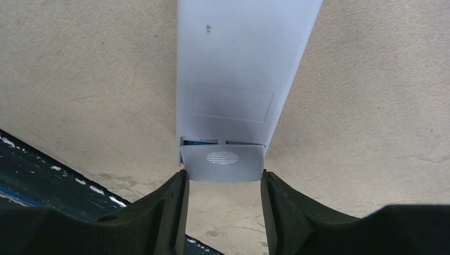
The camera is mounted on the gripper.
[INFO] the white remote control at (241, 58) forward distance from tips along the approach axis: 0.7 centimeters.
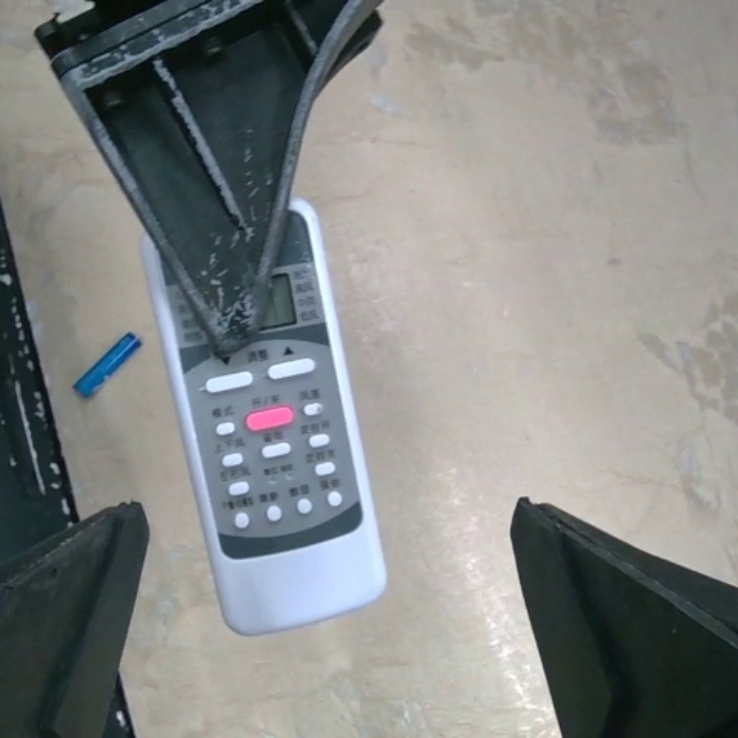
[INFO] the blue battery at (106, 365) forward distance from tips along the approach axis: 16.8 centimeters.
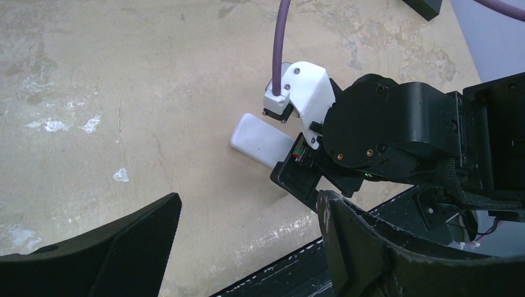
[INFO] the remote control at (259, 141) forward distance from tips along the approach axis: 17.6 centimeters.
